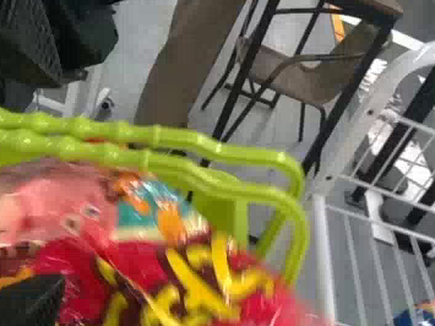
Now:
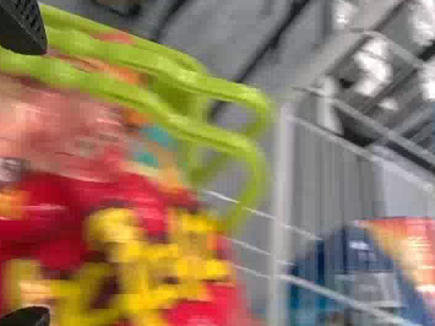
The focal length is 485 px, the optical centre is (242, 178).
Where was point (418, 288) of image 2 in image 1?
out of view
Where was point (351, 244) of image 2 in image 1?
out of view
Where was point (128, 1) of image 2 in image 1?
hidden
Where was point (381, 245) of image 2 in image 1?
out of view
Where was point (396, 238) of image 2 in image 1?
out of view
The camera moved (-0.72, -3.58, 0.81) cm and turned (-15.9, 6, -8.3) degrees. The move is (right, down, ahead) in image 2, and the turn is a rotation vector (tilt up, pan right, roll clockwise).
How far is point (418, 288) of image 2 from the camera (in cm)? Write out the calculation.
Same point in image 1: out of view, so can't triangulate
Depth by eye ~ 44.3 cm
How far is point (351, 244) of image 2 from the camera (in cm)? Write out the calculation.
Same point in image 1: out of view, so can't triangulate
Depth by eye ~ 47.2 cm
